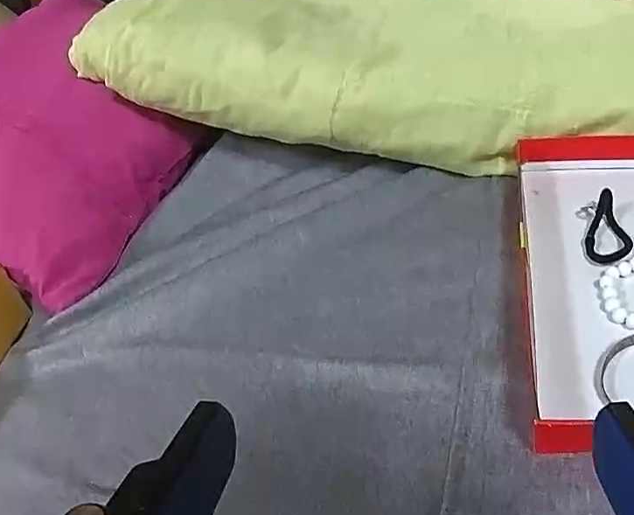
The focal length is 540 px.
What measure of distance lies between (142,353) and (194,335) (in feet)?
0.136

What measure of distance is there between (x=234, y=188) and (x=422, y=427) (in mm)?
306

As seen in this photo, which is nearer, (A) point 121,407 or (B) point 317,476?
(B) point 317,476

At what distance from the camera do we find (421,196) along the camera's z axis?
43.1 cm

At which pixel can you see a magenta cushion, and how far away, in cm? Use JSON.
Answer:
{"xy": [33, 155], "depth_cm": 46.0}

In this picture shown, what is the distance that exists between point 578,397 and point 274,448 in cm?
16.4

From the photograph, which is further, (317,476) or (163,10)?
(163,10)

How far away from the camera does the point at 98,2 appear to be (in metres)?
0.641

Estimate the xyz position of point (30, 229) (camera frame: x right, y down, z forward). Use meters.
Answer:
(-0.262, -0.026, 0.437)

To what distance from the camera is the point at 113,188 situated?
48.5 cm

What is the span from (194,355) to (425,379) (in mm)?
153

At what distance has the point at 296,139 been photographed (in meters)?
0.463

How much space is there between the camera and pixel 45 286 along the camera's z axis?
42.8 cm

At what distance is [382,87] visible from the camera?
0.417m

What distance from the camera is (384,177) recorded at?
1.520 ft

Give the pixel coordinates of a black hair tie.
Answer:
(603, 226)

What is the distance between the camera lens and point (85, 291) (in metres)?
0.435

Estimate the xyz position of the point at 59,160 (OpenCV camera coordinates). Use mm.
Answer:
(-249, -91, 466)

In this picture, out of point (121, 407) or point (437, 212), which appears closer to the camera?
point (121, 407)

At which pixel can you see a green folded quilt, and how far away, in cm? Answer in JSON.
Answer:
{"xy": [498, 76], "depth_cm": 40.4}
